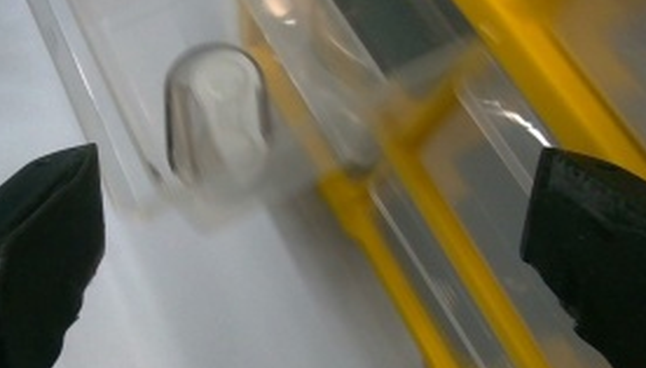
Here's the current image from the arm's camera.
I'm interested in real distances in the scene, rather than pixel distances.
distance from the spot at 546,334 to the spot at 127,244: 9.0 inches
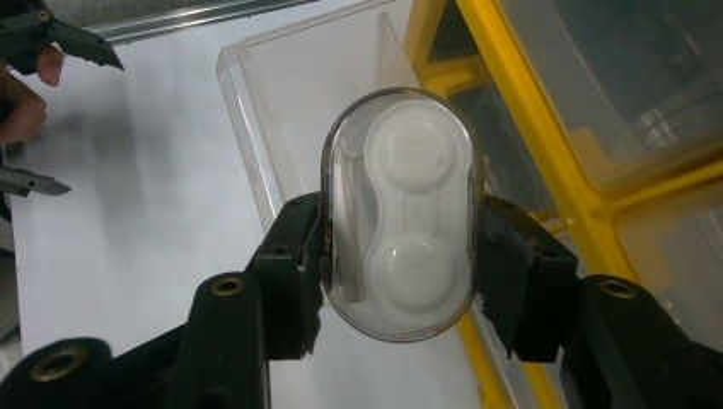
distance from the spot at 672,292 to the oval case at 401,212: 3.7 inches
